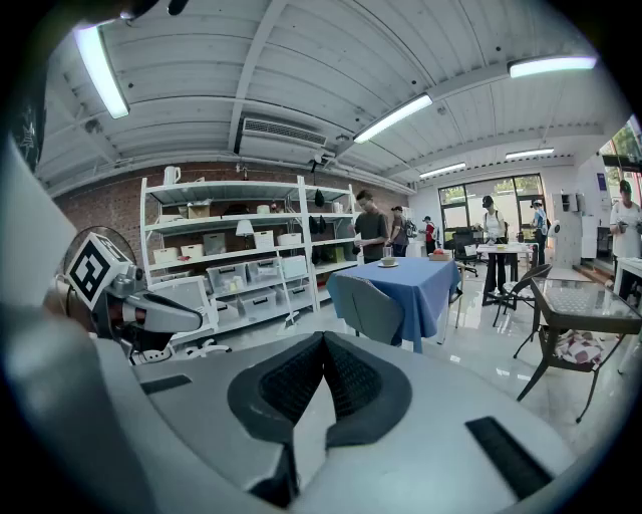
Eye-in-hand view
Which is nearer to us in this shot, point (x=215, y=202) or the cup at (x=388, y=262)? The cup at (x=388, y=262)
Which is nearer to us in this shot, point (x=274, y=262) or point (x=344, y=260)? Point (x=274, y=262)
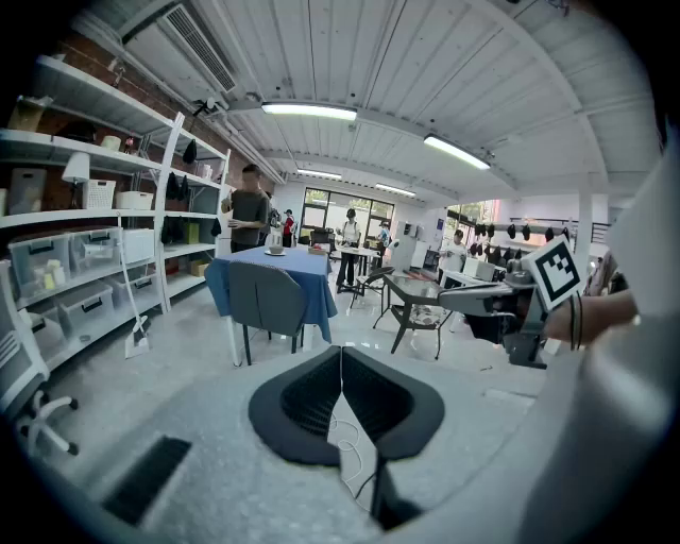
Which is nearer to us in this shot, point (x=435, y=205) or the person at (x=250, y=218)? The person at (x=250, y=218)
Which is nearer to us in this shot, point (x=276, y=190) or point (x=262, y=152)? Point (x=262, y=152)
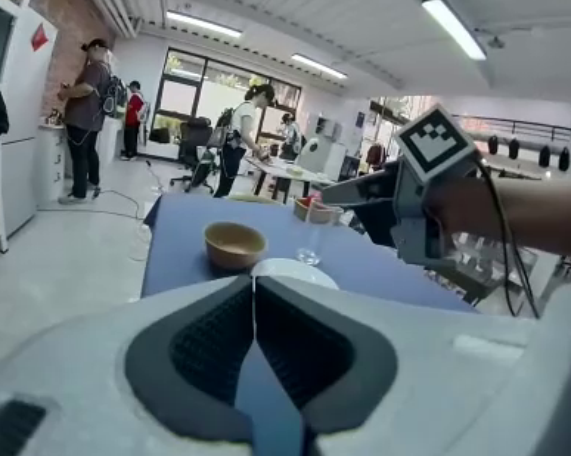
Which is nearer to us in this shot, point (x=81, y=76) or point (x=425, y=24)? Point (x=81, y=76)
